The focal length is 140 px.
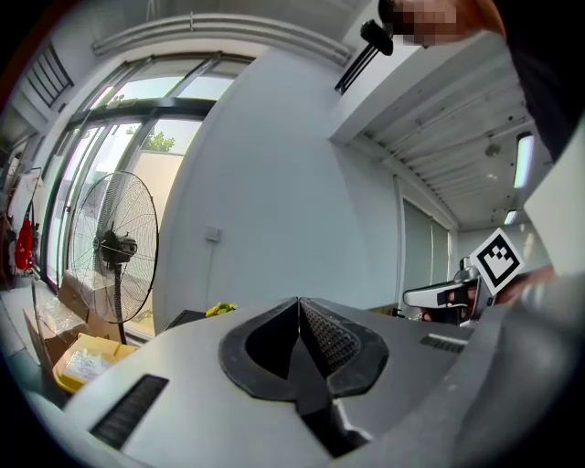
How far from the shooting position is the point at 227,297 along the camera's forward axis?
807 millimetres

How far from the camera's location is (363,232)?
4.184ft

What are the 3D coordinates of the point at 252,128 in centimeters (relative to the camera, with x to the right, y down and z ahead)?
(-36.8, -90.2, 100.0)

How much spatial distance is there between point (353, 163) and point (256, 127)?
104.6 centimetres

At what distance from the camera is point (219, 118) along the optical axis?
0.906 m

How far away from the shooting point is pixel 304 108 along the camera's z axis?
123.3cm

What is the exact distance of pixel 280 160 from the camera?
41.42 inches

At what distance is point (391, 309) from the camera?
1.278 m

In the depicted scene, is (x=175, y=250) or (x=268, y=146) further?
(x=268, y=146)

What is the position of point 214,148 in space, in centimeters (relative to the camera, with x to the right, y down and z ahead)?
(-62.3, -64.6, 87.5)

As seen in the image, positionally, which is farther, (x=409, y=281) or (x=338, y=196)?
(x=409, y=281)

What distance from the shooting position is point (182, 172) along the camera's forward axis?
770 millimetres

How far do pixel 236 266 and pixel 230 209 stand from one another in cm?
38.5

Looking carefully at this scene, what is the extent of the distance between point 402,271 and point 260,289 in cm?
168.5

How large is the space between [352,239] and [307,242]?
0.460 meters

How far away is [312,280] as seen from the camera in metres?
1.030

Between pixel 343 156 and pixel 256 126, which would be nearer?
pixel 256 126
